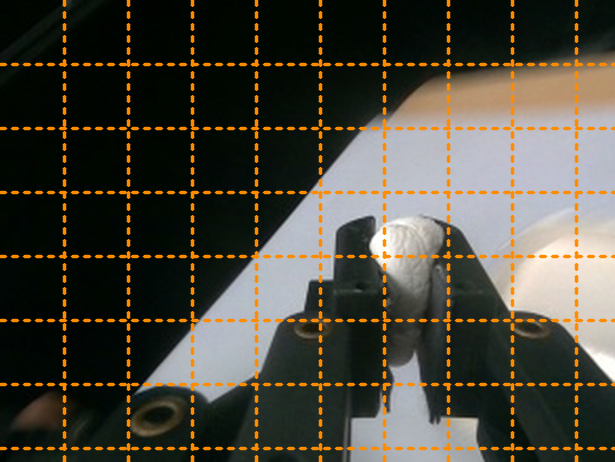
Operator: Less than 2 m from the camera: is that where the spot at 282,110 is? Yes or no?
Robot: yes
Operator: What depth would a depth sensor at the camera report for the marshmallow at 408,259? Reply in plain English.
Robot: Close to 0.089 m.
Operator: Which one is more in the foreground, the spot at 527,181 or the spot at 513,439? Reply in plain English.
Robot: Looks like the spot at 513,439.
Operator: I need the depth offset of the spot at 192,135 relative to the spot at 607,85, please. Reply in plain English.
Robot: About 0.209 m further away.
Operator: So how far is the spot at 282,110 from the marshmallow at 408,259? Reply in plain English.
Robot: It comes to 0.602 m.
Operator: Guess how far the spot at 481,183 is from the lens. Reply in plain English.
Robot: Estimated at 0.380 m.
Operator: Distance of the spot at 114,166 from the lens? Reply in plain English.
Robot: The spot at 114,166 sits about 0.558 m away.
